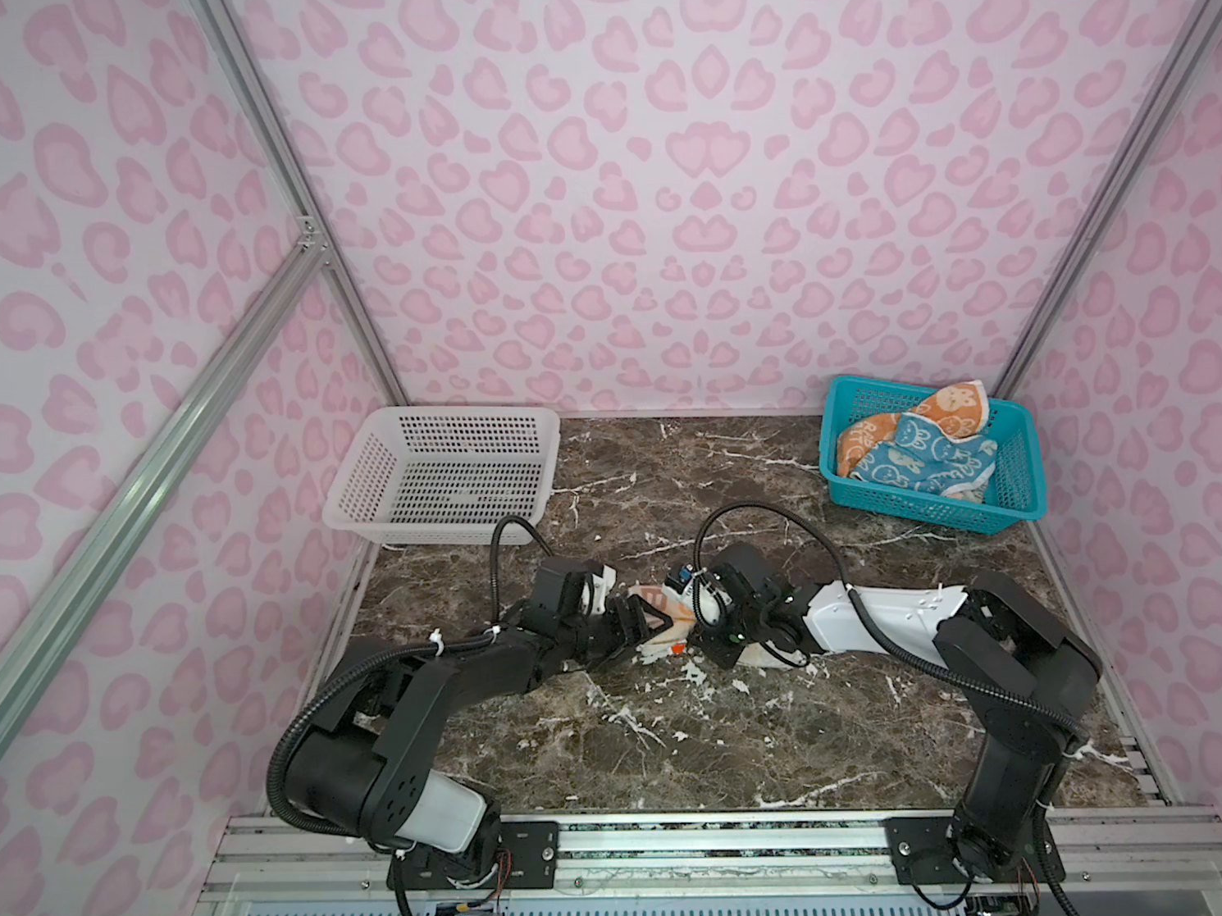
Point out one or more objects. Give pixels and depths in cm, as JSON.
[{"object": "orange patterned towel", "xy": [956, 410], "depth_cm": 109.3}, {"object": "white plastic basket", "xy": [402, 475], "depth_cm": 112.7}, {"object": "teal plastic basket", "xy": [1018, 489], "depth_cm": 101.8}, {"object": "teal patterned towel", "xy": [919, 454], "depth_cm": 111.0}]
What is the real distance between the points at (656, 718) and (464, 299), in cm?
75.4
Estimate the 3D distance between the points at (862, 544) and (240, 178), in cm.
105.1
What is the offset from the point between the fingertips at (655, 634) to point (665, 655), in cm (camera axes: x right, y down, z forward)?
1.4, 3.5, 1.4
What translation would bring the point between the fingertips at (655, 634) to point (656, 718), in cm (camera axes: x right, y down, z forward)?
0.2, 10.8, -3.8
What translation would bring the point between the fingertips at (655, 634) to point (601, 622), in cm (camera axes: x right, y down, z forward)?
-7.0, -3.8, -8.3
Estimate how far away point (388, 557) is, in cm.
103.0
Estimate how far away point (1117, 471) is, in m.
0.95
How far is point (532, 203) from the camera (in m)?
0.94
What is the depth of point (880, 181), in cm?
92.6
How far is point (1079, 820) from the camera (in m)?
0.78
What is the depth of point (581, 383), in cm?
121.5
